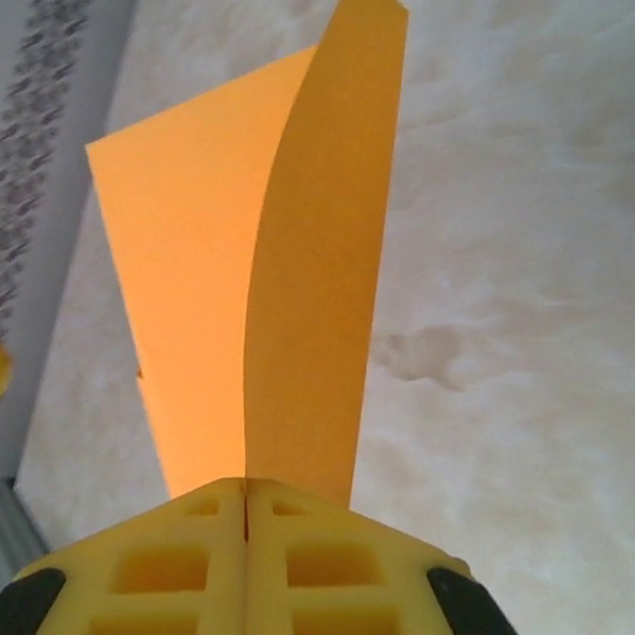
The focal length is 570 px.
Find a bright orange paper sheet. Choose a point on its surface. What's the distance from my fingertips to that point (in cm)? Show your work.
Where the fingertips would meet: pixel (243, 509), depth ≈ 9.3 cm
Bright orange paper sheet: pixel (244, 195), depth ≈ 11.6 cm
Forward = object depth - fingertip depth = 11.6 - 9.3 = 2.3 cm
Right of the fingertips ≈ 0.0 cm
Down from the fingertips ≈ -5.6 cm
Distance = √(forward² + right² + down²) = √(2.3² + 0.0² + (-5.6)²) = 6.1 cm
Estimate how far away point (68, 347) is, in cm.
62.7
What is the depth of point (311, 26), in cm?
38.3
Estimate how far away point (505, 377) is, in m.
0.225
